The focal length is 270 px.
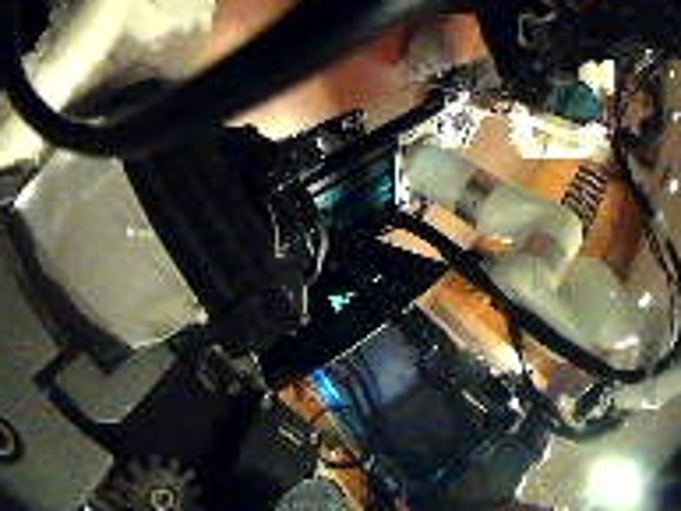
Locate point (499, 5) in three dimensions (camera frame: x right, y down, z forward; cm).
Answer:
(19.4, -24.6, 18.3)

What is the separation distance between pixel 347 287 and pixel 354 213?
0.148 m

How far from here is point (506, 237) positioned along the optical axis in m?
0.383

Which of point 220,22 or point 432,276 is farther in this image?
point 432,276

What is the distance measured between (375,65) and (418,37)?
2.95 inches

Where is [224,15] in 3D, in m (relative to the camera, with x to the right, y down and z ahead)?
(-0.081, -0.162, 0.122)

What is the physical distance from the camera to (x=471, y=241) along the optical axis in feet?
14.178

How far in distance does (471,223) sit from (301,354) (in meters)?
0.337

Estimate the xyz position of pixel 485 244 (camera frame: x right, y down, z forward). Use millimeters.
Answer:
(2538, -30, 4602)

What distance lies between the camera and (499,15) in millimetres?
190

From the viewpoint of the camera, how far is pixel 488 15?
0.640 feet

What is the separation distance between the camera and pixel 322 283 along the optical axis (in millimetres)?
538

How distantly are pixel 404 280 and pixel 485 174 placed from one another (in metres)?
0.231

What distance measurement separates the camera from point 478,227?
0.411m

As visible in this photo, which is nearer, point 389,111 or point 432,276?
point 432,276

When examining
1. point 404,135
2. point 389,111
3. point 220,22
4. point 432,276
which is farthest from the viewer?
point 389,111

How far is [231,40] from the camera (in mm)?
139

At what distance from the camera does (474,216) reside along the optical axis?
40.4 cm

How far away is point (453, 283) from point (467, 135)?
146.78 inches

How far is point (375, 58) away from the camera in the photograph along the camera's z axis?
0.224 metres

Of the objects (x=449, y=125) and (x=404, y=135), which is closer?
(x=404, y=135)

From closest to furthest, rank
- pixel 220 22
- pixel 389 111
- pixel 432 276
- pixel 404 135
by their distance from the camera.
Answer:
pixel 220 22 → pixel 404 135 → pixel 432 276 → pixel 389 111

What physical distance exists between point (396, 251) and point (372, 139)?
259mm
